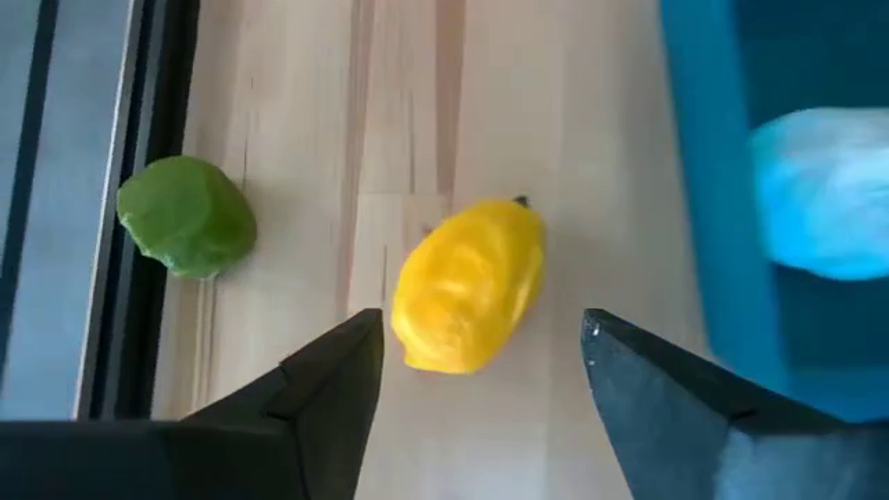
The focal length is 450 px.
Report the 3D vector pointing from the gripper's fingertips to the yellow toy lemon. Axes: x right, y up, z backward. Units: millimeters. -3, 11, -35
